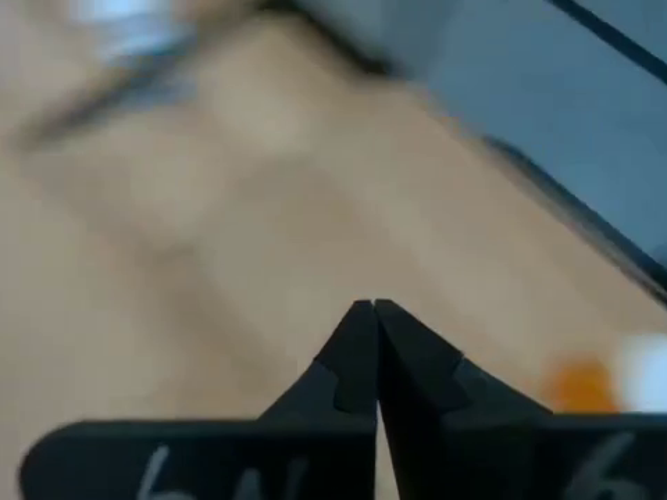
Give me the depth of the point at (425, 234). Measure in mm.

279

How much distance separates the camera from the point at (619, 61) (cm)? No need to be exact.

116

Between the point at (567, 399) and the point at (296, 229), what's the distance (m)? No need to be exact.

0.18

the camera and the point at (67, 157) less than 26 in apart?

Yes.

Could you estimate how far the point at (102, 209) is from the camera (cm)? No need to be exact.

32

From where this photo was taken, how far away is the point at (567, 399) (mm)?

250

